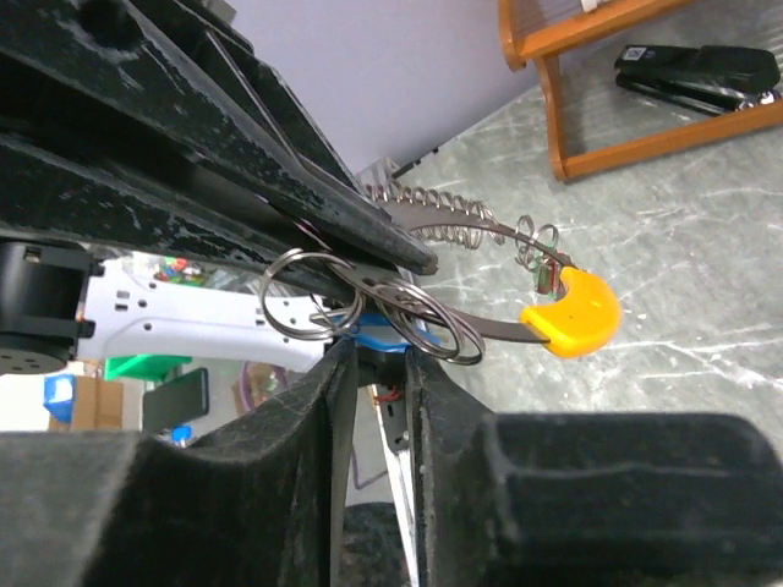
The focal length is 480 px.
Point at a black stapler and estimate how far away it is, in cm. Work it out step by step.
Pixel: (713, 80)
Opposite edges: (697, 49), (697, 110)
Apparent span = 110 - 49 = 61 px
True span: about 5.7 cm
Distance from the camera = focal length * true span / apparent span = 480 * 5.7 / 61 = 44.9 cm
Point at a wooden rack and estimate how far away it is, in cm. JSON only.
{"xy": [542, 45], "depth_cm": 40.1}
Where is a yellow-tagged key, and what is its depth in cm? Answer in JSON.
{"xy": [580, 323], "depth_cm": 12.1}
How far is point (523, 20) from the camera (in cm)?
42.4
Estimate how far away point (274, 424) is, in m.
0.08
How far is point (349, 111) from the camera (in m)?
0.62
